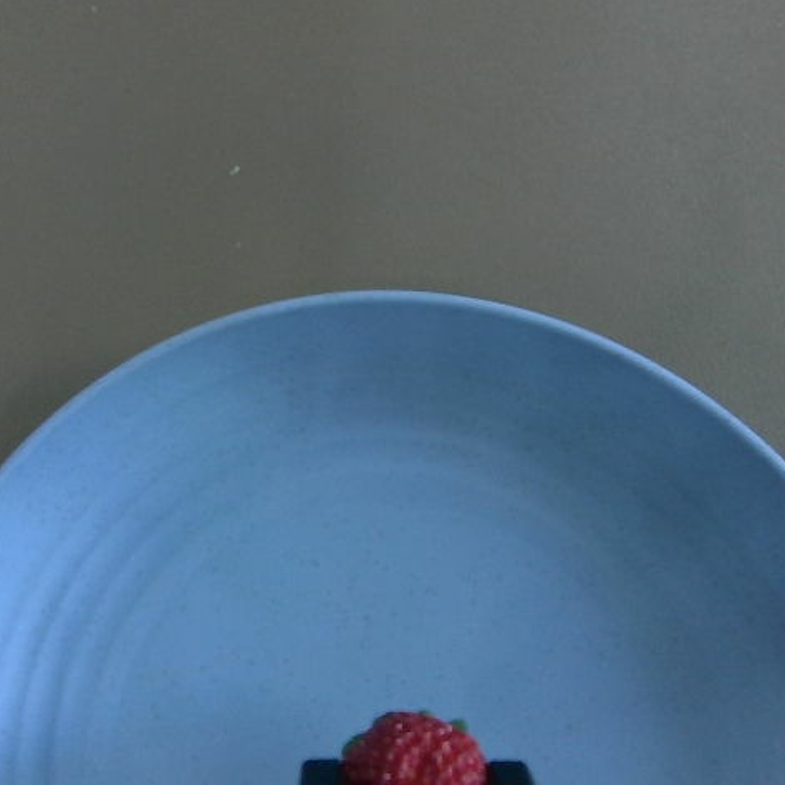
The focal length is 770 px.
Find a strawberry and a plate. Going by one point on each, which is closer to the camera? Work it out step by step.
Strawberry: pixel (406, 747), depth ~ 12.3 cm
Plate: pixel (337, 510), depth ~ 19.0 cm
Depths: 12.3 < 19.0
Closer to the camera: strawberry
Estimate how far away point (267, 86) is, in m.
0.218
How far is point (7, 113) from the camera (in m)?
0.229
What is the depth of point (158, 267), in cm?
21.3
